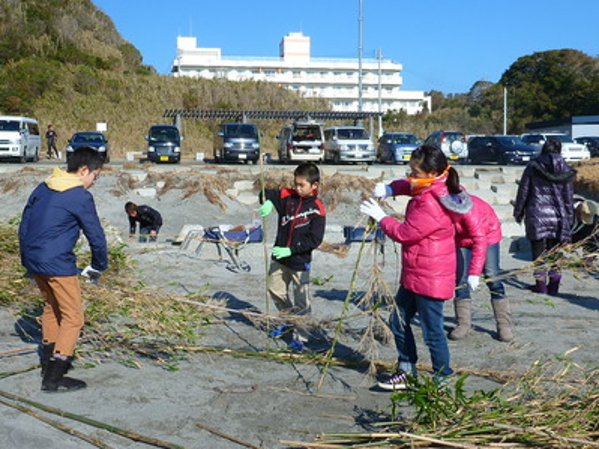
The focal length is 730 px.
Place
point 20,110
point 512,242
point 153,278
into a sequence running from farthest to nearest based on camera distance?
1. point 20,110
2. point 512,242
3. point 153,278

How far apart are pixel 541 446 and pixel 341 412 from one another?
1.46 metres

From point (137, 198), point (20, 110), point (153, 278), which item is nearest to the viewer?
point (153, 278)

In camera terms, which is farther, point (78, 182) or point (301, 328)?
point (301, 328)

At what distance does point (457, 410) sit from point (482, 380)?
1.64 m

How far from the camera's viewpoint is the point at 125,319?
688 centimetres

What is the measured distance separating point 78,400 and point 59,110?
4226cm

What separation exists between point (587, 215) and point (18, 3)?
51.3 meters

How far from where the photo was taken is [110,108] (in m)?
46.2

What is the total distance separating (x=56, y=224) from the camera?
492cm

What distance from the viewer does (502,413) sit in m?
3.98

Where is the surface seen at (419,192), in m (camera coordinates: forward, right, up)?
(5.19, 0.85, 0.22)

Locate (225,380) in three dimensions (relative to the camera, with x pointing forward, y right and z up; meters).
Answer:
(5.55, -0.56, -1.18)

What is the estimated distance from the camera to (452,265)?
511 centimetres

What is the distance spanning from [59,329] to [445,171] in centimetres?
297

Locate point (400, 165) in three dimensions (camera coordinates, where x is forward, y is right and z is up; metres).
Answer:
(26.82, 3.67, 2.14)

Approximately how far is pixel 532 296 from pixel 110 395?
5.45 meters

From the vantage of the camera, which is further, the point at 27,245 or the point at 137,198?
the point at 137,198

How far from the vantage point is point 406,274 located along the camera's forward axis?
5160mm

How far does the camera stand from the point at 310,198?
21.1 ft

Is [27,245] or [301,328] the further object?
[301,328]

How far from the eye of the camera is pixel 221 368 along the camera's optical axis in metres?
5.84

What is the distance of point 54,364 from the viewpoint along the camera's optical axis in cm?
502
